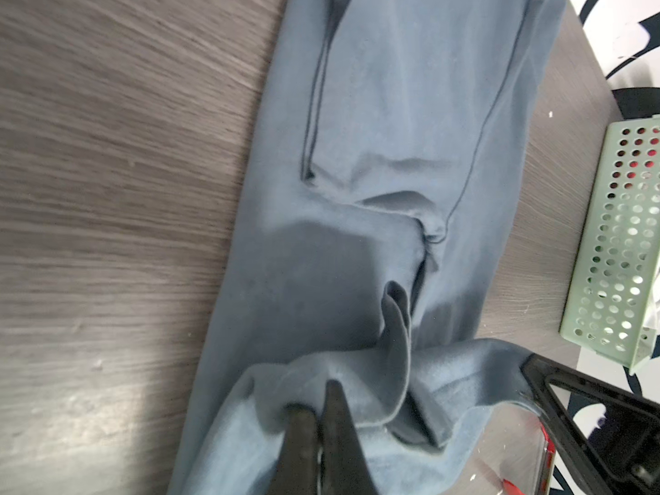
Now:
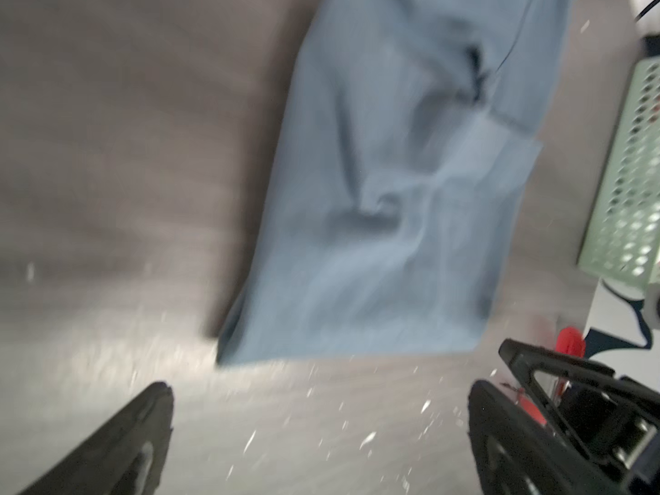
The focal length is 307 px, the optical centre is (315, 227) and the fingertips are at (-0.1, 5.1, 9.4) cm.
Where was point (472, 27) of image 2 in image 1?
[413, 200]
